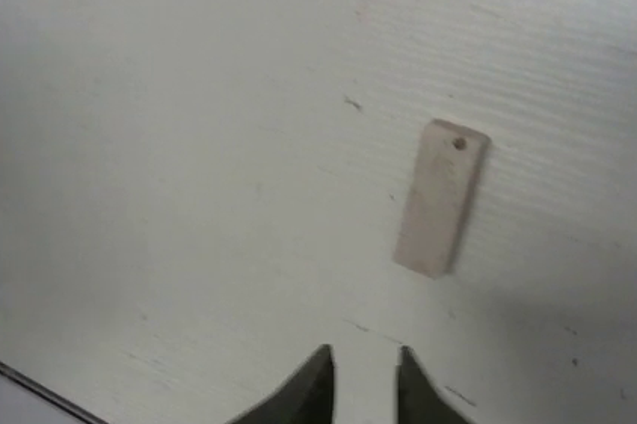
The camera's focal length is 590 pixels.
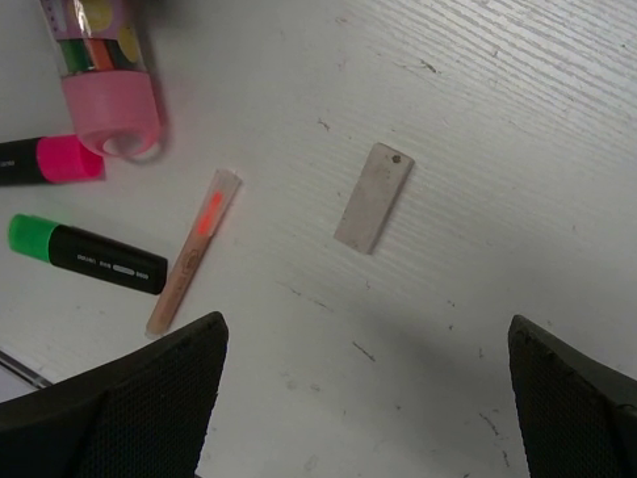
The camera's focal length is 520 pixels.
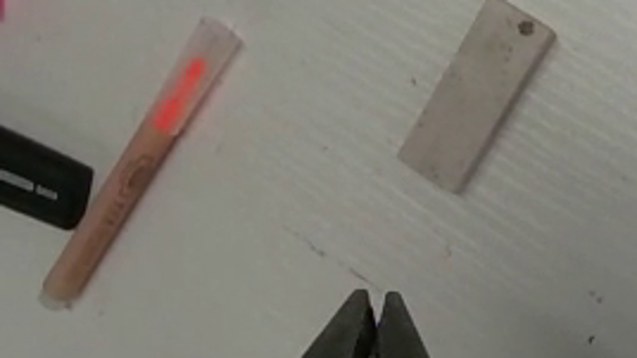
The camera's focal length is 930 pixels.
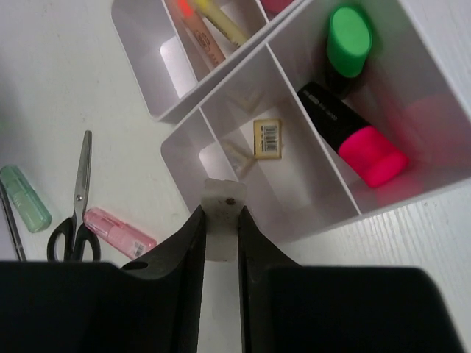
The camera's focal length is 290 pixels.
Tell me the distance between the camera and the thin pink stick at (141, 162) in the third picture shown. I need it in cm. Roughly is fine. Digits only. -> 30
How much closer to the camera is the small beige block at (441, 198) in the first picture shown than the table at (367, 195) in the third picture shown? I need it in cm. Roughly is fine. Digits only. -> 8
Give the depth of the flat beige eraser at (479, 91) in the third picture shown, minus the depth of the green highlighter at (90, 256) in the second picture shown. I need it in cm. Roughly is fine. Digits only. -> -5
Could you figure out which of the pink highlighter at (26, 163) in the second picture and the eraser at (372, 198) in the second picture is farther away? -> pink highlighter
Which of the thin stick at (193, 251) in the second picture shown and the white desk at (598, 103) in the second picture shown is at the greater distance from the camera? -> thin stick
